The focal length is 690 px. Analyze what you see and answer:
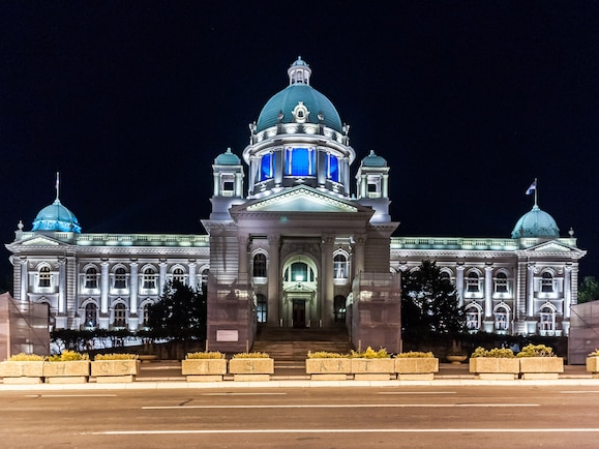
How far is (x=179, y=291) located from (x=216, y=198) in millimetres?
12844

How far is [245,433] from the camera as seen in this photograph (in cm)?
1424

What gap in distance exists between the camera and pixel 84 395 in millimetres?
22199

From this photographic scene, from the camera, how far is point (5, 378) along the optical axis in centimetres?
2627

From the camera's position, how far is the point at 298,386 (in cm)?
2527

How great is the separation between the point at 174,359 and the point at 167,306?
1193cm

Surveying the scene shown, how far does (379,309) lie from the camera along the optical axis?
46617mm

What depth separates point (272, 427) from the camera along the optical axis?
49.2ft

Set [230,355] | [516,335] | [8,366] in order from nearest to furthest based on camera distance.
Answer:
[8,366] < [230,355] < [516,335]

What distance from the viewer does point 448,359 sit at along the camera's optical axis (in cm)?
4745

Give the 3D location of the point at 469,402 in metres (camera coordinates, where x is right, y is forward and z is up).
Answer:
(4.73, 19.30, -4.98)

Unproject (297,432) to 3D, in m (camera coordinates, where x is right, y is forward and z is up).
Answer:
(-0.04, 14.33, -4.33)

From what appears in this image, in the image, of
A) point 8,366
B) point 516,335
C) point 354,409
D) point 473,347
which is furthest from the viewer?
point 516,335

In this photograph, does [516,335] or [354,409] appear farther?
[516,335]

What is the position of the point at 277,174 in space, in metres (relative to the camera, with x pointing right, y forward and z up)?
(-2.26, 71.86, 5.23)

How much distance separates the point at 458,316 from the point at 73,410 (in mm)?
47248

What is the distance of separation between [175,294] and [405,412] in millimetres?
46014

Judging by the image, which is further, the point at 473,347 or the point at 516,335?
the point at 516,335

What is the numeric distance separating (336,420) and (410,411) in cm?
257

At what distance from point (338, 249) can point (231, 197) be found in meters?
13.2

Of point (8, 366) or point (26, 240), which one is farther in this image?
point (26, 240)

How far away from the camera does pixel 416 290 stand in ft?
202

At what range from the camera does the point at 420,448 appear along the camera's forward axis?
12.8m
